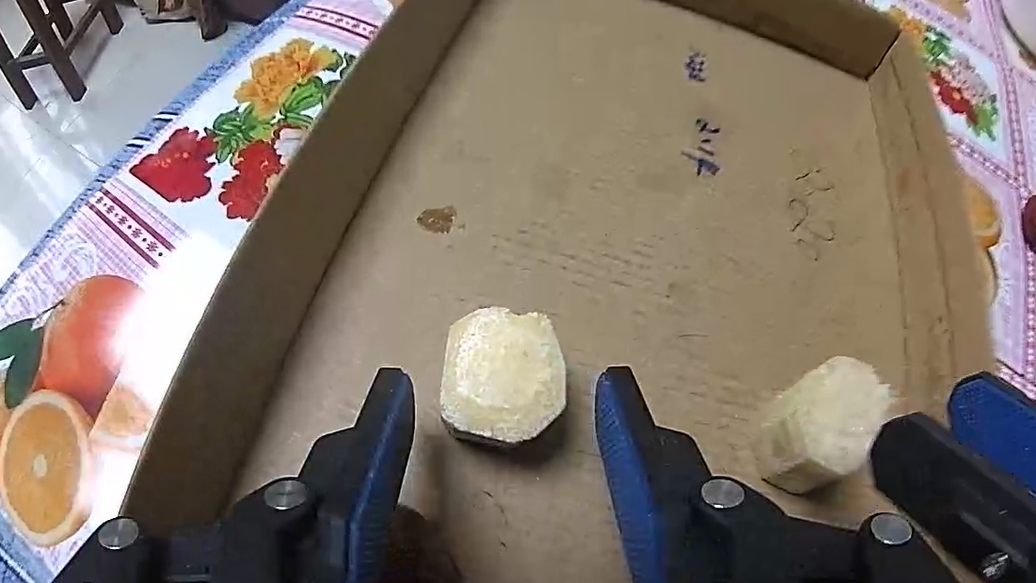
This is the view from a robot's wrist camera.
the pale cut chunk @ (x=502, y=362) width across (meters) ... 0.027
